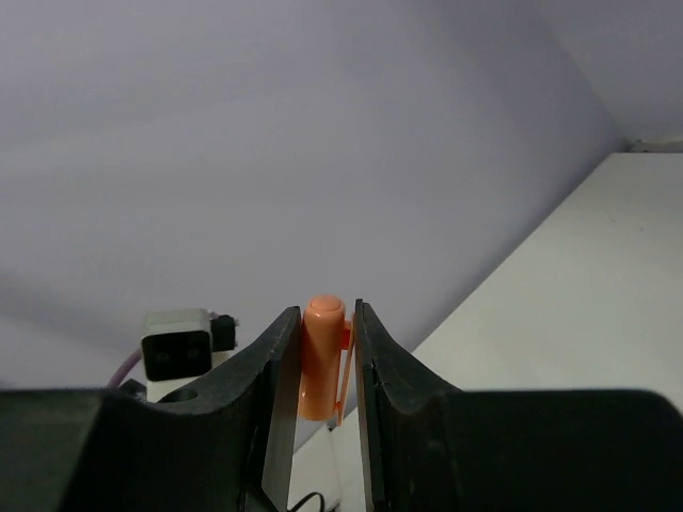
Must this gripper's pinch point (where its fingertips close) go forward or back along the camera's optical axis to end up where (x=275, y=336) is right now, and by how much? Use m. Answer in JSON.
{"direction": "back", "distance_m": 0.038}

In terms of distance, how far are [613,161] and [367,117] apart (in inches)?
16.43

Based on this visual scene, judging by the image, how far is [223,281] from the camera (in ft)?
2.225

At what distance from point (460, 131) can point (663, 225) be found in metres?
0.312

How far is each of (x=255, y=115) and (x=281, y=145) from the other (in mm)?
57

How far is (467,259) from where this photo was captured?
28.96 inches

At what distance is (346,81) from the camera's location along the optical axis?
0.643 metres

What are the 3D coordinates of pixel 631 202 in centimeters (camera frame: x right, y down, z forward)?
(41.0, -8.1, 59.5)

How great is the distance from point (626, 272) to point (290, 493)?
2.014 feet

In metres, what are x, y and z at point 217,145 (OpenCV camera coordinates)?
(-0.186, -0.167, 0.618)

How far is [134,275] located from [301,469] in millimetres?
436

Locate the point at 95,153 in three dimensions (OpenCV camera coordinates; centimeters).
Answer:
(-34.9, -14.9, 58.8)

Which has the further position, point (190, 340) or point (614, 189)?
point (614, 189)

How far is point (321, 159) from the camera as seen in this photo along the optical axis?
0.663 metres

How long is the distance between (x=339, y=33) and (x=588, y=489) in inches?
27.31

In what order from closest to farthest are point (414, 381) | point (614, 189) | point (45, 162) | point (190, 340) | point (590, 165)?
point (414, 381) < point (190, 340) < point (45, 162) < point (614, 189) < point (590, 165)

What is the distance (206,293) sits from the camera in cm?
67.1

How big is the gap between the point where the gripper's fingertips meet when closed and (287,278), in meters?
0.554

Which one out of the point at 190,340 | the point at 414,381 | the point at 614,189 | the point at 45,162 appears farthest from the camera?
the point at 614,189

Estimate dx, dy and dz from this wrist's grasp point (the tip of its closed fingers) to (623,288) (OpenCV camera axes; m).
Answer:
(0.341, 0.016, 0.351)

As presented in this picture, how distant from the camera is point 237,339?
704 millimetres

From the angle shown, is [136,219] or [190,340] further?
[136,219]

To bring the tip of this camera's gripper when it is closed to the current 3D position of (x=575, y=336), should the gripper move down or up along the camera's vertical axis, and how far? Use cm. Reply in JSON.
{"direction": "down", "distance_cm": 7.4}

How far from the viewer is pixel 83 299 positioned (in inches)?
24.77

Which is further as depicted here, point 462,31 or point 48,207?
point 462,31

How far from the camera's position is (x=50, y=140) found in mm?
574

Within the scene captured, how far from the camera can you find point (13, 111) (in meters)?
0.558
